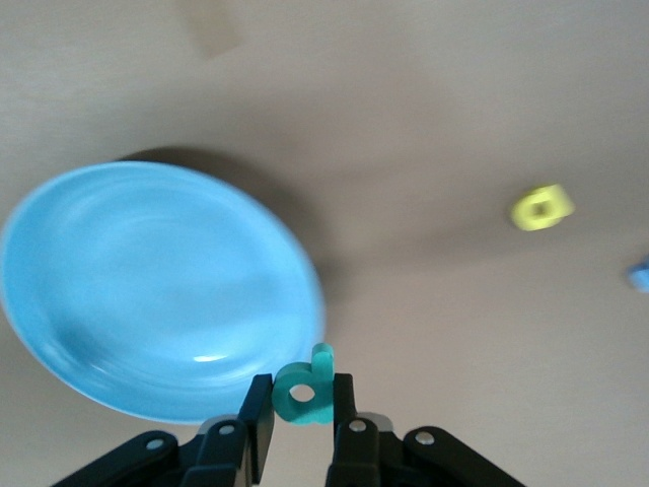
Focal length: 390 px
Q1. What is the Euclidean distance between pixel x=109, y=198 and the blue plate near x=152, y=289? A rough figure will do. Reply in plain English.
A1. Pixel x=109, y=198 and the blue plate near x=152, y=289 sit about 7 cm from each other.

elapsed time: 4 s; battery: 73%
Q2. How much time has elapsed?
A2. 4 seconds

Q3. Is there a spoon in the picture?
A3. No, there isn't.

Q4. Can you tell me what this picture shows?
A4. A black gripper holds a small teal piece with a hole in it beside a round blue plate, with a small yellow piece and part of a small blue object lying on a pale surface.

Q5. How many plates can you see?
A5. There is one plate.

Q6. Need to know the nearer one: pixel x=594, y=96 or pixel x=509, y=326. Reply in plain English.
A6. Of pixel x=594, y=96 and pixel x=509, y=326, the one in front from the camera's view is pixel x=594, y=96.

